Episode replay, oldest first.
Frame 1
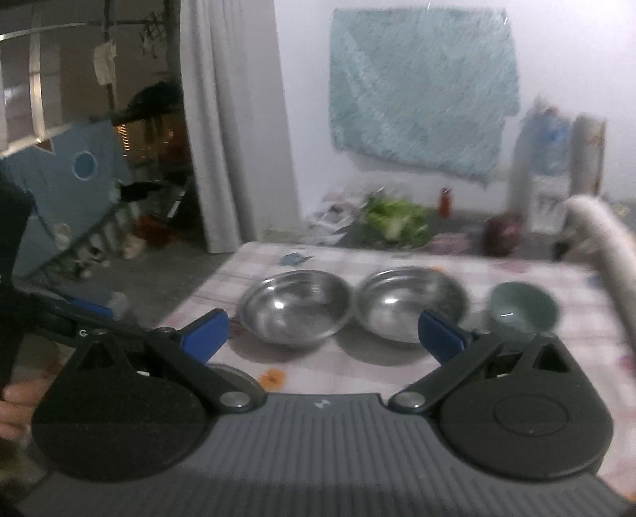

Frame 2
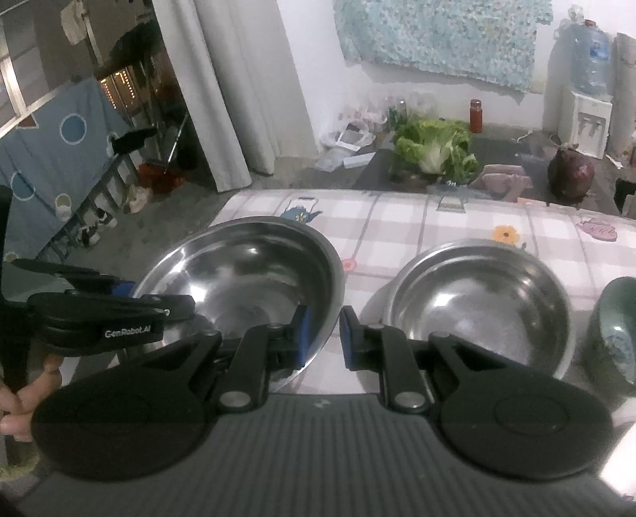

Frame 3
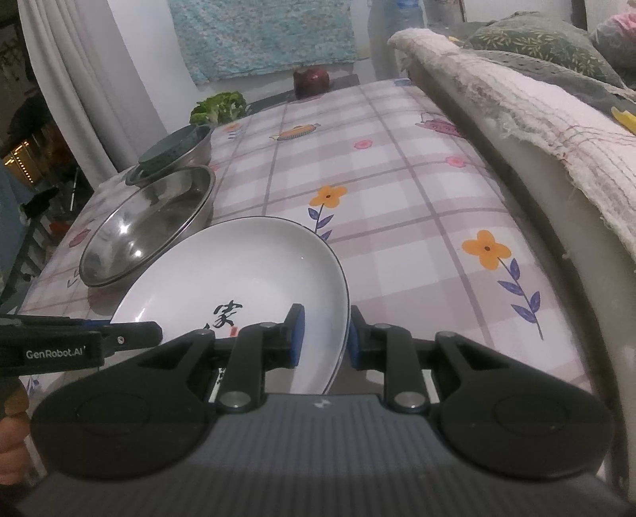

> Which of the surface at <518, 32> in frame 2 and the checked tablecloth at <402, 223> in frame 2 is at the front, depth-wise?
the checked tablecloth at <402, 223> in frame 2
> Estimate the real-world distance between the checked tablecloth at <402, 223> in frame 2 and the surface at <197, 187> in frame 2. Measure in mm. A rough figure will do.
1720 millimeters
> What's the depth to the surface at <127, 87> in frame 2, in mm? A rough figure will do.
1789 millimeters
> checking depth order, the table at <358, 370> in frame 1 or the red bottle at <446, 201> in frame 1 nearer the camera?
the table
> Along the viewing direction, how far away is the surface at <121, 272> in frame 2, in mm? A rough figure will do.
1335 millimeters
